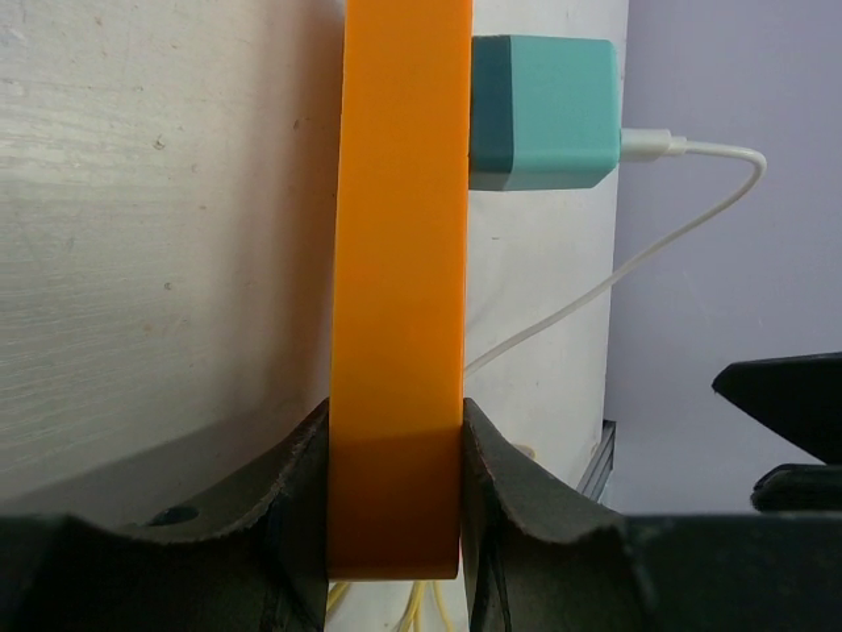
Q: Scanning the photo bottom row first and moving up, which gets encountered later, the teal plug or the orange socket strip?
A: the teal plug
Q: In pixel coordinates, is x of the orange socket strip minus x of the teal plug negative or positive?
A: negative
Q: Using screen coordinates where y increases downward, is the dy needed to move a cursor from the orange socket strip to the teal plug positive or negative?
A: negative
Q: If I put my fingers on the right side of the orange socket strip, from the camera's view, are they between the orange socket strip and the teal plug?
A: yes
